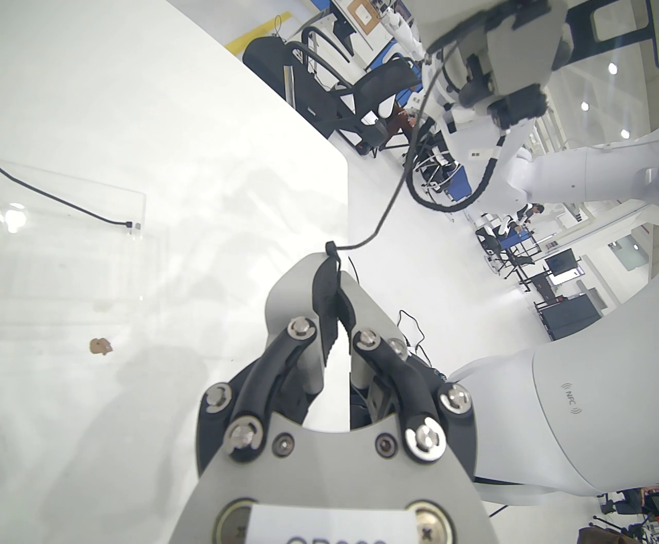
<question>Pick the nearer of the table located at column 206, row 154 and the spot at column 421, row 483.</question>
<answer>the spot at column 421, row 483</answer>
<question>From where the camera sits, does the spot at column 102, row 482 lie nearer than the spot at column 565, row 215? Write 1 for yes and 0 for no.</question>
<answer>1</answer>
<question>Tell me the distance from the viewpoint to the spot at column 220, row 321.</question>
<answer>225 millimetres</answer>
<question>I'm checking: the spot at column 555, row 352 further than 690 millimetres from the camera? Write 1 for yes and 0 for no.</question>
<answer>0</answer>
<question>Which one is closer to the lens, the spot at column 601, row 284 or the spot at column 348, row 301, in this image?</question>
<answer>the spot at column 348, row 301</answer>
